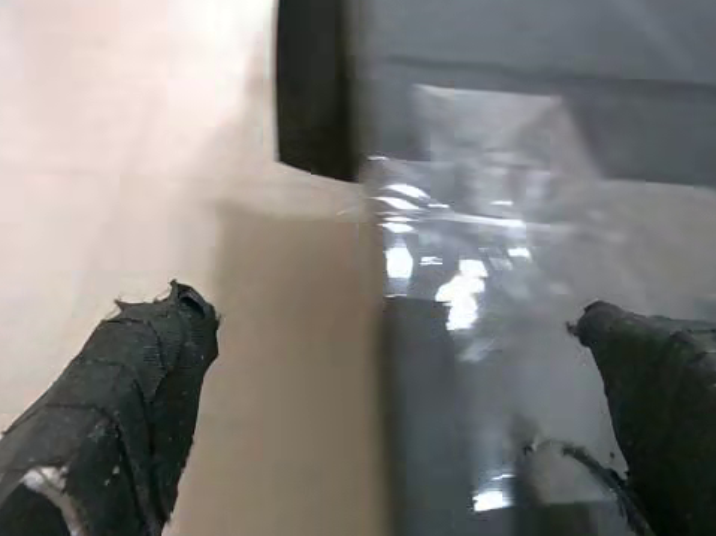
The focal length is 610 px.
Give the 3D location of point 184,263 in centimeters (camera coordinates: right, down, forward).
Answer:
(-26.7, -0.7, 94.6)

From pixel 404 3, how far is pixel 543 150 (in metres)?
0.130

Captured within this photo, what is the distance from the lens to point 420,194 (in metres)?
0.192

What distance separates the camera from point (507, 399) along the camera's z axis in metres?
0.143

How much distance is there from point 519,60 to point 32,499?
26.6 centimetres

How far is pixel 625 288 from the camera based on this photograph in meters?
0.172

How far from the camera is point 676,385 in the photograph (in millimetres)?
79

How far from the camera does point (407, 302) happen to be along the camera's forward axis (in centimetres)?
16.1

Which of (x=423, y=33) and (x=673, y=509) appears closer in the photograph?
(x=673, y=509)

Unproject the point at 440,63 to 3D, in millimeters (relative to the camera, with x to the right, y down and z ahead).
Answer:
(36, -89, 263)

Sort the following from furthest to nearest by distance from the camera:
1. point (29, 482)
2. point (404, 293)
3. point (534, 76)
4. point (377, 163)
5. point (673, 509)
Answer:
point (534, 76)
point (377, 163)
point (404, 293)
point (673, 509)
point (29, 482)

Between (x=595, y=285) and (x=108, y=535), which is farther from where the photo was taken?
(x=595, y=285)

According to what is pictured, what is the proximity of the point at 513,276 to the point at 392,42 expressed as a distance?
14.8 centimetres

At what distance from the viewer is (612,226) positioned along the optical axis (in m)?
0.192

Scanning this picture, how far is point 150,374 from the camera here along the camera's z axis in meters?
0.076

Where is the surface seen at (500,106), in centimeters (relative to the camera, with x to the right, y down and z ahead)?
(5.7, -6.4, 24.1)

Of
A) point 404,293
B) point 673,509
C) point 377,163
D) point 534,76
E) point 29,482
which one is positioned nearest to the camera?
point 29,482

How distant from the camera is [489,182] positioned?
7.92 inches

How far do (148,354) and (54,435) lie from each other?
0.054 ft

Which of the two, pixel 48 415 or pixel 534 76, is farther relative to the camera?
pixel 534 76

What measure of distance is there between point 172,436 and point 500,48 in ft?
0.822

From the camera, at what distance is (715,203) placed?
0.684 feet
